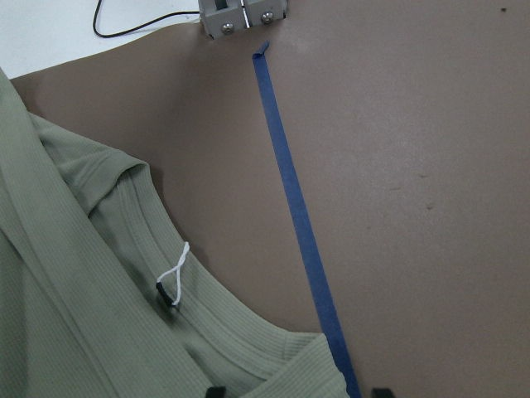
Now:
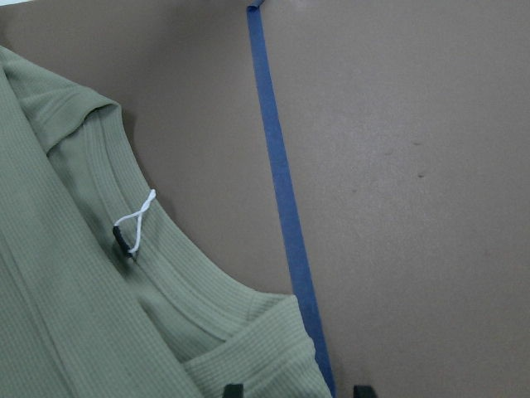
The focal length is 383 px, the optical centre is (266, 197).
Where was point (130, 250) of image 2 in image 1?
[173, 303]
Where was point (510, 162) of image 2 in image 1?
[512, 186]
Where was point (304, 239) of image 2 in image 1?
[326, 277]
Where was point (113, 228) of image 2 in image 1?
[156, 283]
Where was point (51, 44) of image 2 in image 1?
[78, 108]
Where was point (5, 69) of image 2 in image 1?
[40, 137]
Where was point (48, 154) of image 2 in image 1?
[89, 216]
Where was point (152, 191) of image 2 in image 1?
[186, 243]
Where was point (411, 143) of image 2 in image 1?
[418, 175]
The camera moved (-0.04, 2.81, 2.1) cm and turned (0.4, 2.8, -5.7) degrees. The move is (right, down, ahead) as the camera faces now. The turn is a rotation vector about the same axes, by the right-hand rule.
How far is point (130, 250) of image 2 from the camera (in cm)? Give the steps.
In image 1: (173, 303)
Lens distortion: small
Without the rotation = (173, 303) rotated by (-0.4, -2.8, 5.7) degrees = (142, 297)
Parallax in y = 297 - 250 = 47 px
Pixels from centre = 297 - 197 = 100 px
Depth = (focal length × move down - pixels from centre × move ahead) / parallax = (383 × 2.81 - 100 × 2.1) / 47 = (1076.23 - 210) / 47 = 866.23 / 47 = 18.4 cm
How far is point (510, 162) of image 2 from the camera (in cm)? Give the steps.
In image 1: (512, 186)
Lens distortion: small
Without the rotation = (512, 186) rotated by (-0.4, -2.8, 5.7) degrees = (486, 212)
Parallax in y = 212 - 162 = 50 px
Pixels from centre = 212 - 197 = 15 px
Depth = (focal length × move down - pixels from centre × move ahead) / parallax = (383 × 2.81 - 15 × 2.1) / 50 = (1076.23 - 31.5) / 50 = 1044.73 / 50 = 20.9 cm
